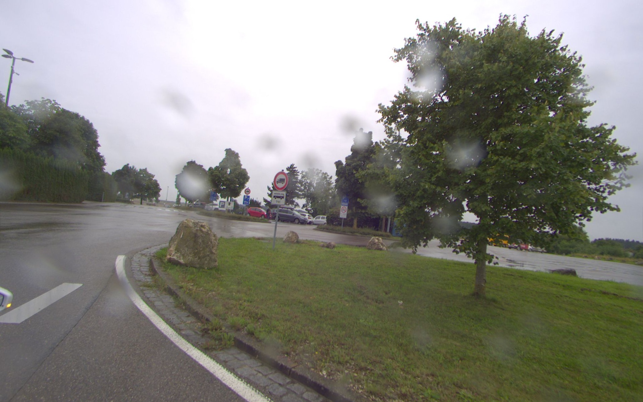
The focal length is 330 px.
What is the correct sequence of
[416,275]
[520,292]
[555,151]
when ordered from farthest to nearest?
[416,275], [520,292], [555,151]

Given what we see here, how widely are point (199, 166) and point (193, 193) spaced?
13.5ft

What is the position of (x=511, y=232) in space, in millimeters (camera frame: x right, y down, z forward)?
(2934, 342, 5141)

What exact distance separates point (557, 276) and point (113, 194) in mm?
47189

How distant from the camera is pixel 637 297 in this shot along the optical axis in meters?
8.18

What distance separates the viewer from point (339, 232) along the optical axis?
79.4ft

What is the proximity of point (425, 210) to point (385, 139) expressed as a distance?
5.94 feet

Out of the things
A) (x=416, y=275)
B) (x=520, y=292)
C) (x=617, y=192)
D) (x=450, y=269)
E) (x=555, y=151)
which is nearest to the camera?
(x=555, y=151)

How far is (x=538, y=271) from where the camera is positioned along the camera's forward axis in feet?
36.7

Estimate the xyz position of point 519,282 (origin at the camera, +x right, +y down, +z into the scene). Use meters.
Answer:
(5.18, 1.84, 8.70)

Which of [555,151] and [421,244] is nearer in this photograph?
[555,151]

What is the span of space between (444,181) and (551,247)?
89.5 inches

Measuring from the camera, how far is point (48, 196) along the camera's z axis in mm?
23282

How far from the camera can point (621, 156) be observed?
6.28m

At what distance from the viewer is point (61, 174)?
24.4 metres

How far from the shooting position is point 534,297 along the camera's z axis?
24.8 feet

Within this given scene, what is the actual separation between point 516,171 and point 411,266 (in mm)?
5011

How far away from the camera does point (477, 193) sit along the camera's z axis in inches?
224

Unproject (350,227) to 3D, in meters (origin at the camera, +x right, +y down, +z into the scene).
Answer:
(2.23, 1.36, 26.58)

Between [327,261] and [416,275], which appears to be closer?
[416,275]

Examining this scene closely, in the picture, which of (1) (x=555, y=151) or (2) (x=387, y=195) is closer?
(1) (x=555, y=151)

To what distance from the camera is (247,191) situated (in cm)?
3215

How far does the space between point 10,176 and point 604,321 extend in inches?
1096
